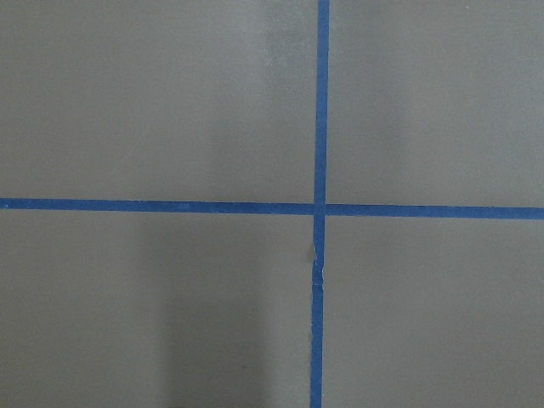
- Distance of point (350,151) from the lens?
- approximately 34.5cm
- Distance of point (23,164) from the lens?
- approximately 35.8cm
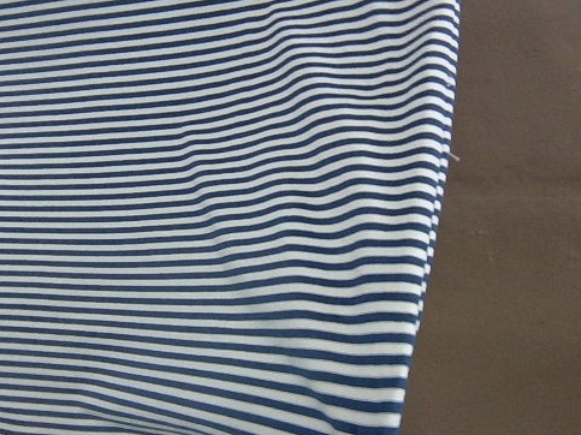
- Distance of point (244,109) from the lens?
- approximately 24.4cm
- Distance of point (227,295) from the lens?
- approximately 21.2cm
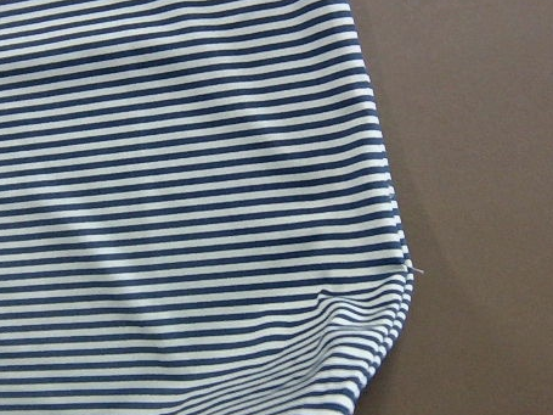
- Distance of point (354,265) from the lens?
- approximately 24.6cm
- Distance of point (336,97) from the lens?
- approximately 25.1cm
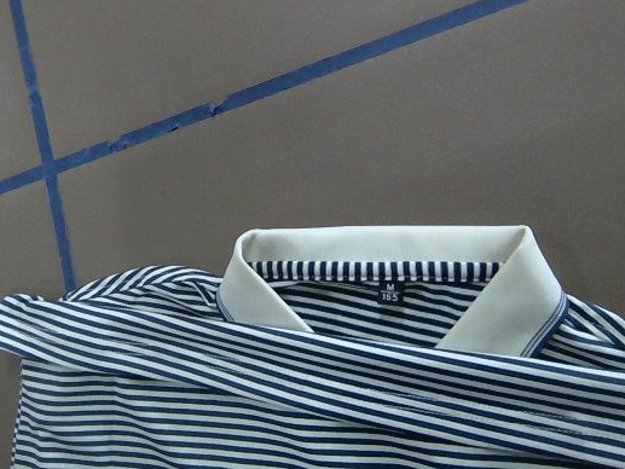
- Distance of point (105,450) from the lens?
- approximately 32.0cm
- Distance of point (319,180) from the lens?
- approximately 33.2cm
